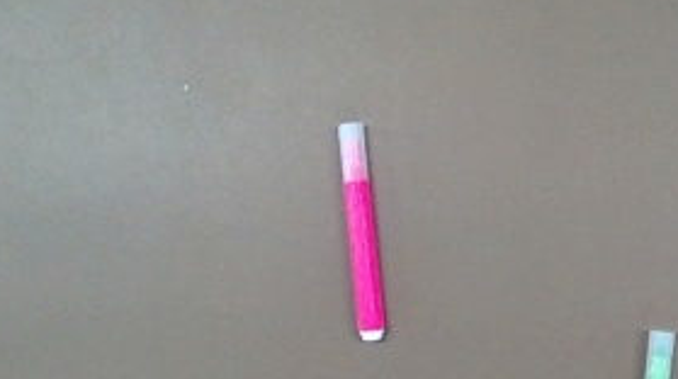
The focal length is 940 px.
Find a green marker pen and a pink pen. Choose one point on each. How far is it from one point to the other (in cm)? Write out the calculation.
Green marker pen: pixel (659, 348), depth ≈ 57.8 cm
Pink pen: pixel (351, 132), depth ≈ 57.0 cm
Offset across the image ≈ 23.0 cm
Depth offset = 57.8 - 57.0 = 0.8 cm
Total distance = √(offset across the image² + depth offset²) = √(23.0² + 0.8²) = 23.0 cm
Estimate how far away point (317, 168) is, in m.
0.579
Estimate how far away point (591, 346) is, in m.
0.583
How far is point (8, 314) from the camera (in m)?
0.590
